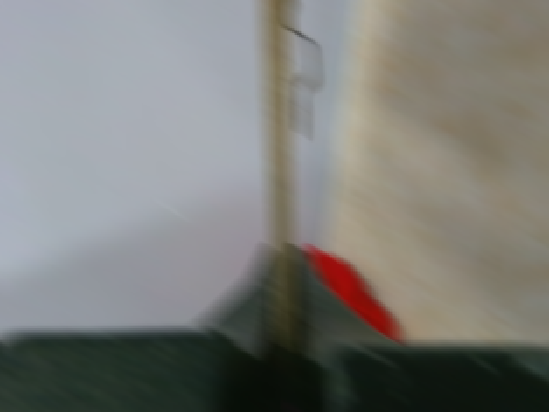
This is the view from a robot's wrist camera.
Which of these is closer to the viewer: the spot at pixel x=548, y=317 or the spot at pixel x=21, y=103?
spot at pixel x=548, y=317
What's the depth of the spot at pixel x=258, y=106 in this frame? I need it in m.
0.616
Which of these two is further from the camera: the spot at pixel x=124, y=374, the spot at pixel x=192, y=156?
spot at pixel x=192, y=156
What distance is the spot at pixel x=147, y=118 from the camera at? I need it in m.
0.566
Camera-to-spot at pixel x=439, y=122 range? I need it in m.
0.441
